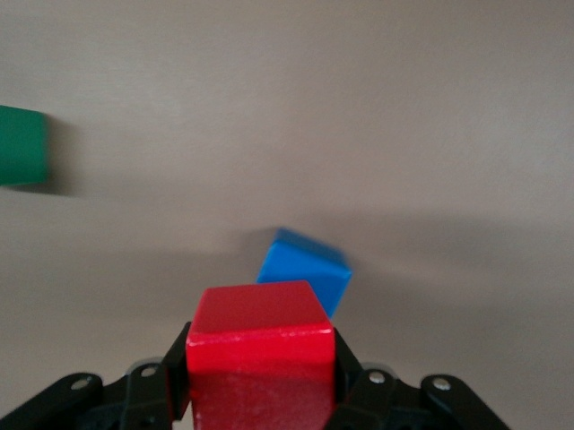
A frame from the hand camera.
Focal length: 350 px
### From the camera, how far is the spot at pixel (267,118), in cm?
Roughly 23.6 cm from the viewpoint.

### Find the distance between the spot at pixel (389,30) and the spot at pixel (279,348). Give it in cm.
My estimate is 20.7 cm.

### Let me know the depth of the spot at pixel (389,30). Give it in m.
About 0.223 m.

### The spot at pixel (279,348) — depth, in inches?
Roughly 4.9 in.

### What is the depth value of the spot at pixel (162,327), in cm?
About 26.2 cm.

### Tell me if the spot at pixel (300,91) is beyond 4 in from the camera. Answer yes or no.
Yes.

